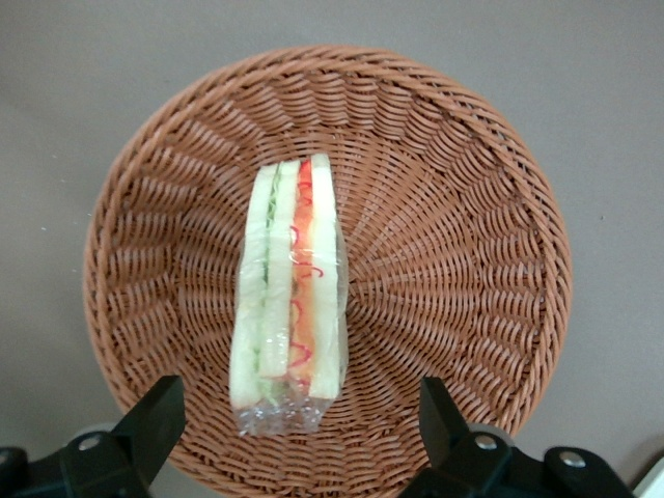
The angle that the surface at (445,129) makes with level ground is 64 degrees.
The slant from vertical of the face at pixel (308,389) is 77 degrees.
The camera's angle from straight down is 8 degrees.
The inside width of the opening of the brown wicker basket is 26.6 centimetres.
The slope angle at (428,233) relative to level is 7 degrees.
